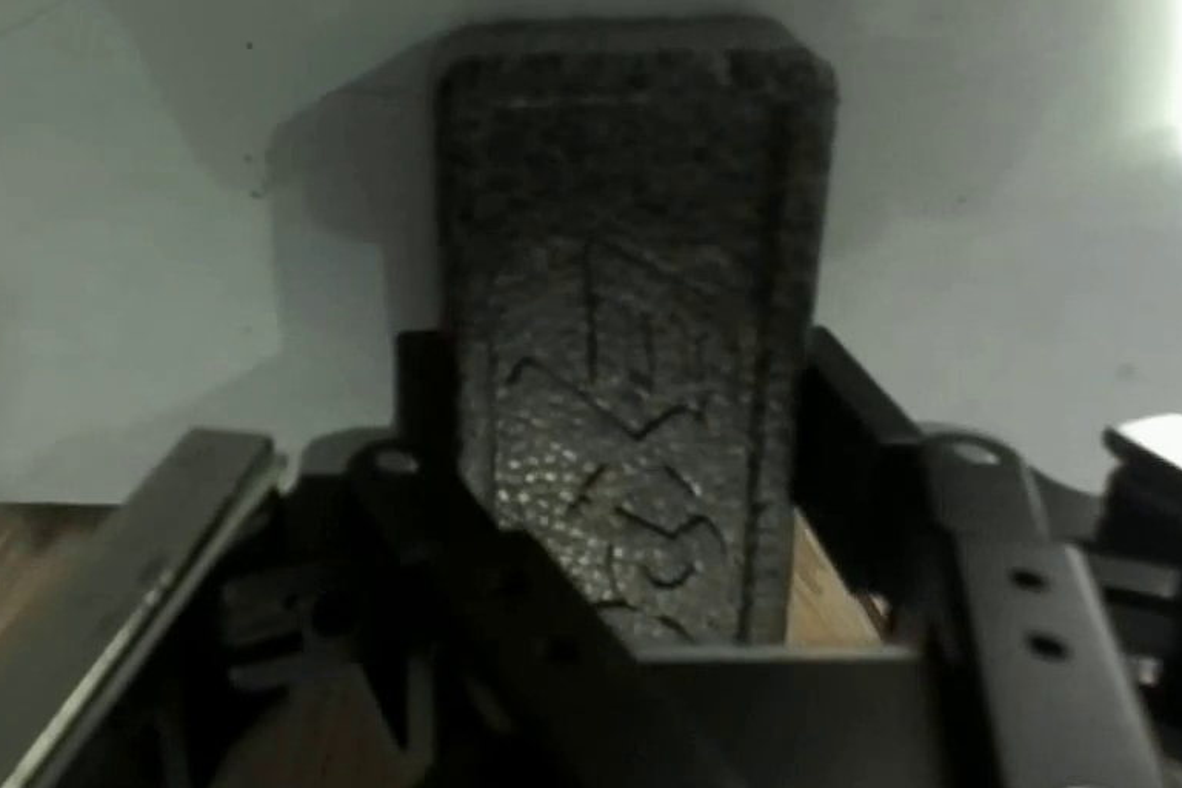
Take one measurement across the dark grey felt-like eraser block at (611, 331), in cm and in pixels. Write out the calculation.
Real size ≈ 4.6 cm
Edges: (451, 331), (807, 331)
Size in pixels = 807 − 451 = 356 px
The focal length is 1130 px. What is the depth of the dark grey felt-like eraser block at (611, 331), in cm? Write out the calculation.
Depth = focal length × real size / size in pixels = 1130 × 4.6 / 356 = 14.6 cm
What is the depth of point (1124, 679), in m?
0.085
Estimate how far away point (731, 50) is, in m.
0.140
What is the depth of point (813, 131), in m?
0.140
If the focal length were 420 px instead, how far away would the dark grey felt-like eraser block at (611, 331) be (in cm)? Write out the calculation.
Depth = focal length × real size / size in pixels = 420 × 4.6 / 356 = 5.4 cm
